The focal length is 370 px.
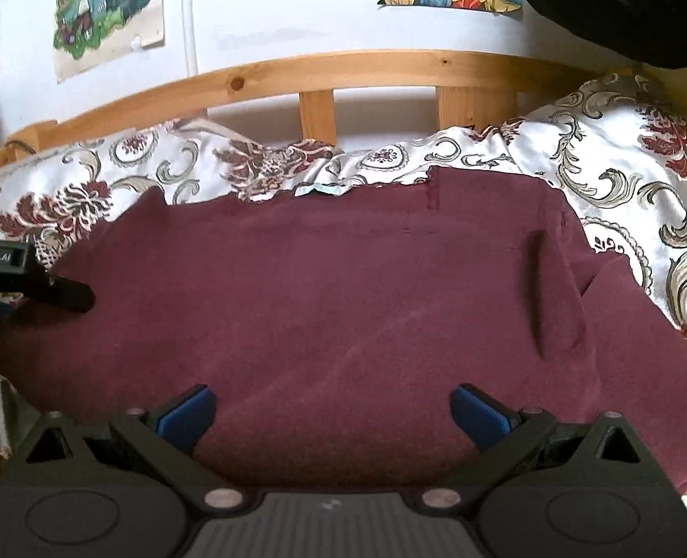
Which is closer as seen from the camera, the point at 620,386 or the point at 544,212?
the point at 620,386

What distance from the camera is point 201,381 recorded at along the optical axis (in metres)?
0.172

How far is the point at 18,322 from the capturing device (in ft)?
0.641

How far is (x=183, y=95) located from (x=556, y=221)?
50.2cm

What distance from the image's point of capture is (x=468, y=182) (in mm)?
287

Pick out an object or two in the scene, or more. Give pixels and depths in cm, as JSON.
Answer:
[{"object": "white wall", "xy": [280, 15], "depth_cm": 46.4}, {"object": "maroon garment", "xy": [330, 315], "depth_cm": 21.0}, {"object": "wooden headboard", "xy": [330, 68], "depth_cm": 44.4}]

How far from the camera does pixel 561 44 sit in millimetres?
447

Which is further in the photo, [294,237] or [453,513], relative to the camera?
[294,237]

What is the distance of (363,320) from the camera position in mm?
205

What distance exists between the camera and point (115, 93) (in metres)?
0.505

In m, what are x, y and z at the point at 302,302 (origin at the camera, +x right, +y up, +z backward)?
(-0.024, -0.014, -0.220)

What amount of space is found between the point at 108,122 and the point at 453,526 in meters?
0.646

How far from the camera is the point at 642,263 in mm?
218

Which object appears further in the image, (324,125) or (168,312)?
(324,125)

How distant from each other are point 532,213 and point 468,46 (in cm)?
39.3

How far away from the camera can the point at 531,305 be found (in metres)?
0.195

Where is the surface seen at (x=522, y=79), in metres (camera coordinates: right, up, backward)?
(0.257, 0.292, -0.430)

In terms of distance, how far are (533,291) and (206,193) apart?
367 mm
